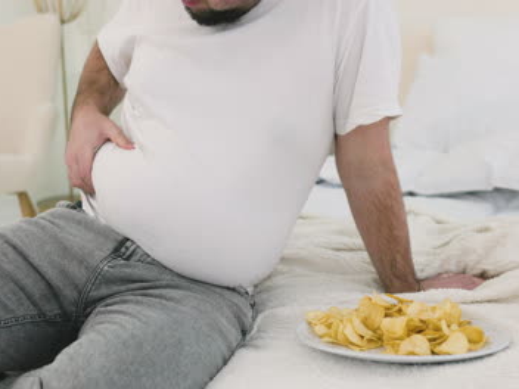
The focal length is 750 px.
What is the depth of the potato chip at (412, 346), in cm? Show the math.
Opposite edges: (397, 350), (431, 350)
True span ≈ 3.7 cm
Span in the image = 431 - 397 = 34 px
Distance from the camera = focal length * true span / span in the image = 750 * 3.7 / 34 = 81.6 cm
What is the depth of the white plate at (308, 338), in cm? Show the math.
Opposite edges: (304, 344), (511, 340)
True span ≈ 22.9 cm
Span in the image = sqrt((511 - 304)^2 + (344 - 340)^2) = 207 px
Distance from the camera = focal length * true span / span in the image = 750 * 22.9 / 207 = 83.0 cm
